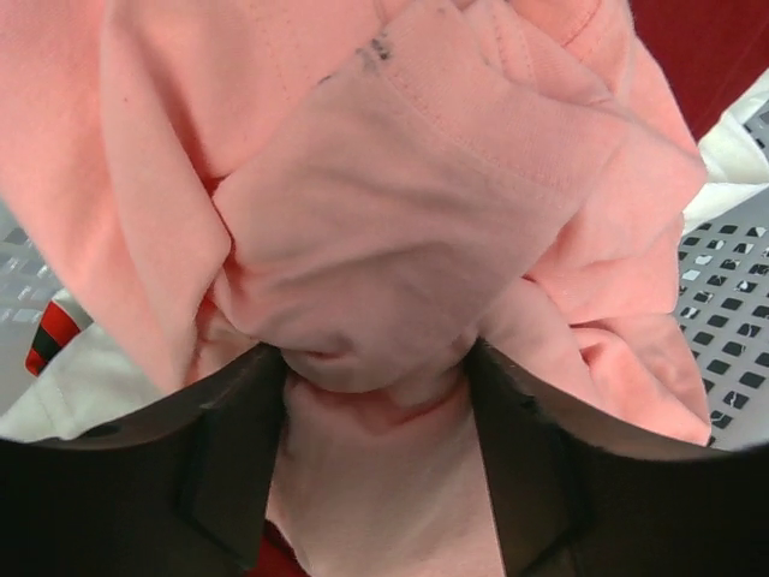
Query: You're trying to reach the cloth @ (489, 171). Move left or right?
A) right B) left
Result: A) right
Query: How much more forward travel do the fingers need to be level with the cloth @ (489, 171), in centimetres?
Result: 0.7 cm
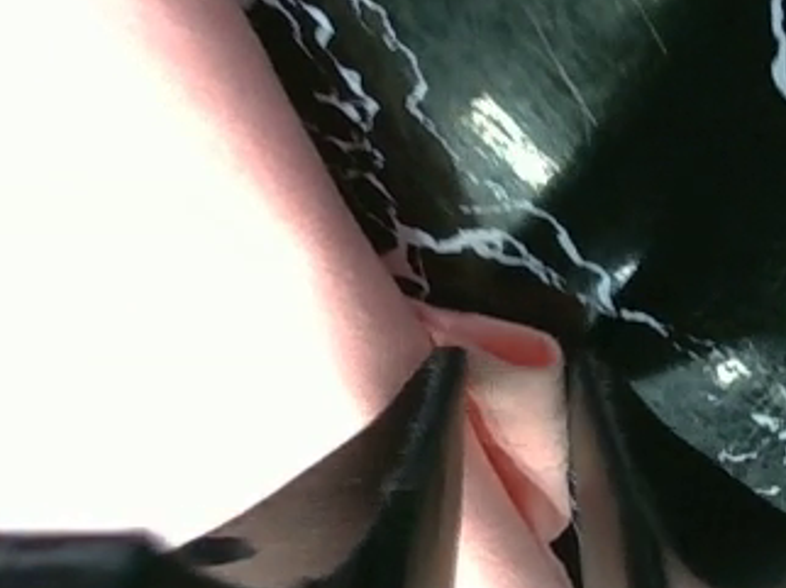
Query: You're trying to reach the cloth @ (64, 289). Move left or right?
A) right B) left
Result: B) left
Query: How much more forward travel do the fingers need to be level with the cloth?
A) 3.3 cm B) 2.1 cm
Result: A) 3.3 cm
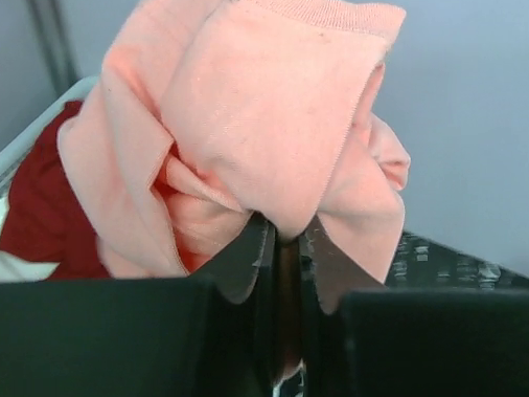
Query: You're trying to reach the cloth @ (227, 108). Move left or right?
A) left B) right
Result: A) left
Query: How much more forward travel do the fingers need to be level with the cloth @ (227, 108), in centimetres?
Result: 1.0 cm
